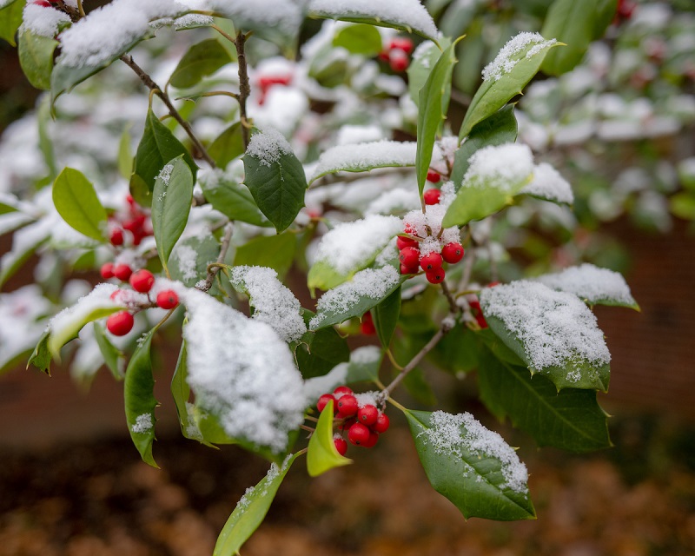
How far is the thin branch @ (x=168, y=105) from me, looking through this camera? About 27.8 cm
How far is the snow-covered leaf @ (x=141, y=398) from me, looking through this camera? About 23.7 cm
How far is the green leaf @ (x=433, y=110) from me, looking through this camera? About 22.4 cm
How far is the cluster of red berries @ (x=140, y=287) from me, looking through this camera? About 23.9 cm
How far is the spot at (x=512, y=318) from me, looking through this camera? About 26.3 cm
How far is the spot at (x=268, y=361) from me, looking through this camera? About 18.6 cm
